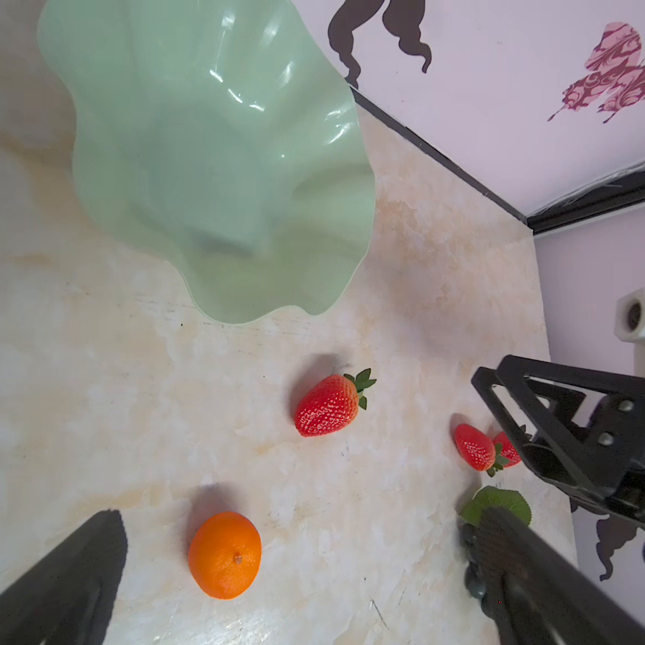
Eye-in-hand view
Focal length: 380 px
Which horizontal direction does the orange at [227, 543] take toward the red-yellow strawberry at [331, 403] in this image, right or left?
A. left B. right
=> B. right
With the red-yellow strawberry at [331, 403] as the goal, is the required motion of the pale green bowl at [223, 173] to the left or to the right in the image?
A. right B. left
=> A. right
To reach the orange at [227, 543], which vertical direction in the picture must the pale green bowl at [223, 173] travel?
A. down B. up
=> A. down
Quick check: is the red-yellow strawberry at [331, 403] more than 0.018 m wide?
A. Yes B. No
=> A. Yes
